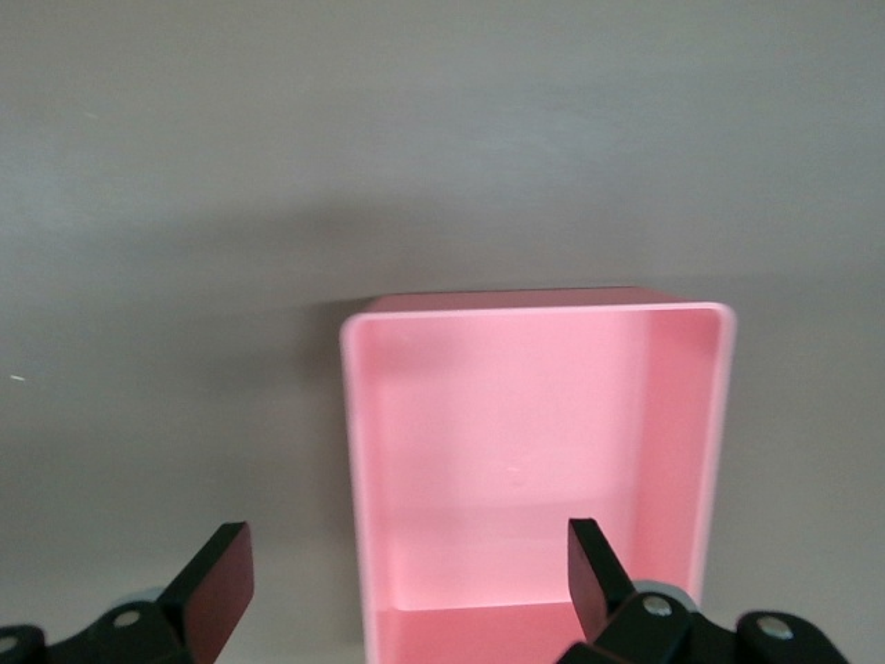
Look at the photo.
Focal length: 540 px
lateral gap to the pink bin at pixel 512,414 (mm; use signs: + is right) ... +69
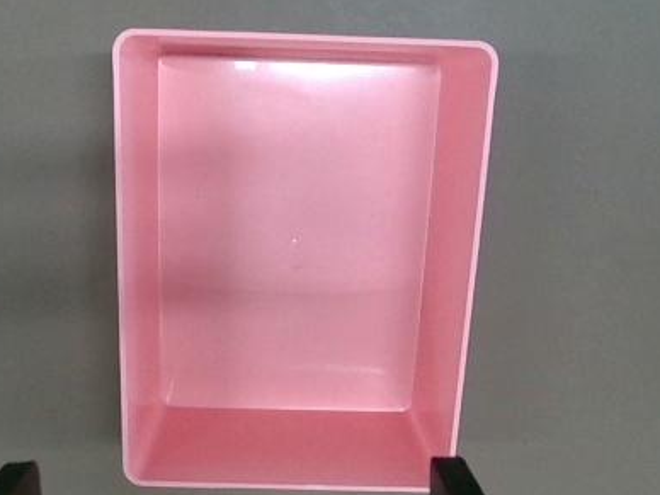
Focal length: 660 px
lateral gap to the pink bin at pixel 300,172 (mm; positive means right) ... +31
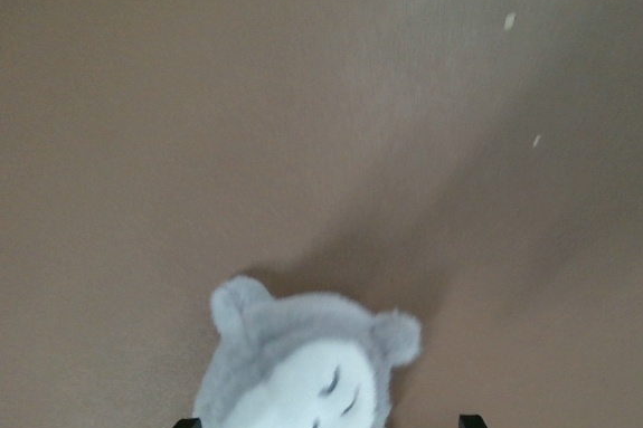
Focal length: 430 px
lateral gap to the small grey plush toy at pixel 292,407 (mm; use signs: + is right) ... -17
